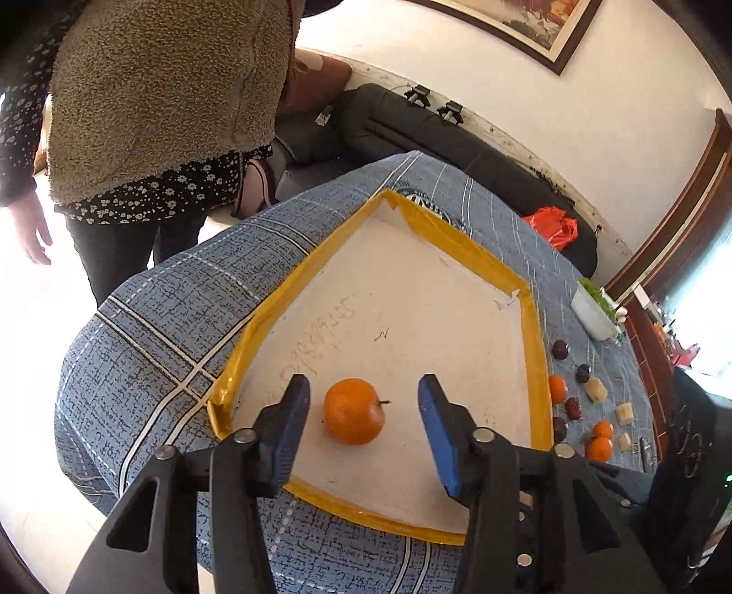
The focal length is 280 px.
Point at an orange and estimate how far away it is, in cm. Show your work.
Location: (353, 411)
Edge pixels: (323, 404), (385, 419)
Span in the image = sqrt((385 - 323)^2 + (419 - 404)^2) = 64 px
Physical span: about 3.5 cm
Depth = focal length * physical span / span in the image = 280 * 3.5 / 64 = 15.3 cm
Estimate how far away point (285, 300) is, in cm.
17.2
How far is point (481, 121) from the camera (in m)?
1.338
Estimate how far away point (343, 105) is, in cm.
132.8
